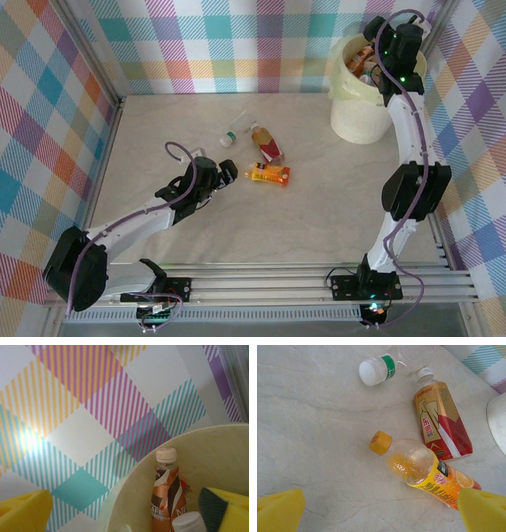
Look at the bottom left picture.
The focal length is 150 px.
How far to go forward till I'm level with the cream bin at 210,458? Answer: about 5.9 inches
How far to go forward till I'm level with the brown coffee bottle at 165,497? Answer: about 4.1 inches
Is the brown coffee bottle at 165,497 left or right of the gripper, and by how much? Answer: 2.5 inches right
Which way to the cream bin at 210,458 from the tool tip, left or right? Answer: right
